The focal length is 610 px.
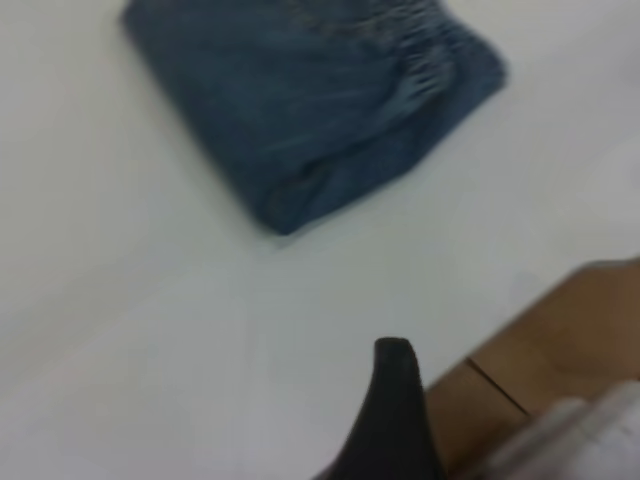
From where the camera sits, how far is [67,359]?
0.450m

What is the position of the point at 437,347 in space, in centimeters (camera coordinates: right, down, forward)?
(8.8, 8.0, 48.6)

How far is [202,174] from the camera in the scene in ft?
1.690

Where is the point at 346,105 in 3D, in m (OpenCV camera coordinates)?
(0.017, -0.120, 0.516)

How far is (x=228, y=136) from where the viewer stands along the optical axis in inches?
19.63

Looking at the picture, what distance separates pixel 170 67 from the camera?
1.703 feet

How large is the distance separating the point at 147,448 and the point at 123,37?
1.164 feet

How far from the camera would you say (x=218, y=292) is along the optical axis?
48.1 centimetres

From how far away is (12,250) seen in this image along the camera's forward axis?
0.473 metres

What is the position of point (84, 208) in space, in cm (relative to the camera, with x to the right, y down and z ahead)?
(-19.3, -3.1, 49.2)

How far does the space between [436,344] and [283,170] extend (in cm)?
18.4

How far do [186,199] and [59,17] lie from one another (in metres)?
0.212

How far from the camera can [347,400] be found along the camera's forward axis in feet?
1.518

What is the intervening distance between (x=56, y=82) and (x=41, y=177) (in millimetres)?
91

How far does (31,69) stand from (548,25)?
1.597 feet

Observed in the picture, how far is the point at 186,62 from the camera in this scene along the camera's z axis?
0.515m

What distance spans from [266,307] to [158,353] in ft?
0.286

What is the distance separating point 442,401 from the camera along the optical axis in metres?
0.474
